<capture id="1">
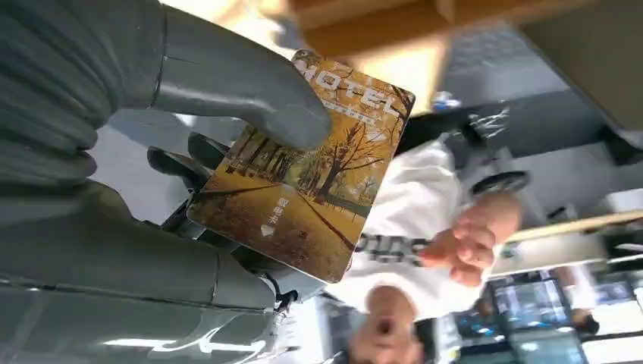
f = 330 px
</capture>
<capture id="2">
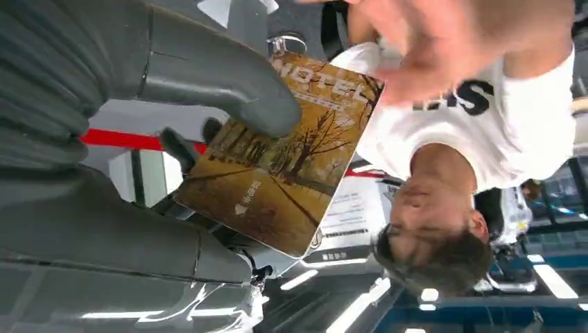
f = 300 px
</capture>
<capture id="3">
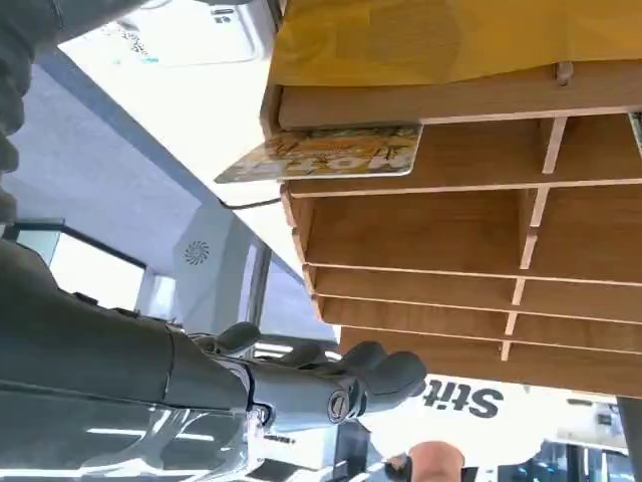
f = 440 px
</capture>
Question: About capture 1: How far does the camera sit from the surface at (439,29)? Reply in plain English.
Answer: The depth is 22.6 cm.

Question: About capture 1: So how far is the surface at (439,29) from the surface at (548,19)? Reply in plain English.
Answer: Estimated: 8.4 cm.

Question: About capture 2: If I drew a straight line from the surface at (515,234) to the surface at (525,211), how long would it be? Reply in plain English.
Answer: Approximately 15.2 cm.

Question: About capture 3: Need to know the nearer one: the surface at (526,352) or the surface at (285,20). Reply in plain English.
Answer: The surface at (285,20) sits closer.

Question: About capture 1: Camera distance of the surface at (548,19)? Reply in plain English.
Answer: About 23.5 cm.

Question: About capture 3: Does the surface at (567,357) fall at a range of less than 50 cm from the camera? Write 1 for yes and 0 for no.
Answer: 1

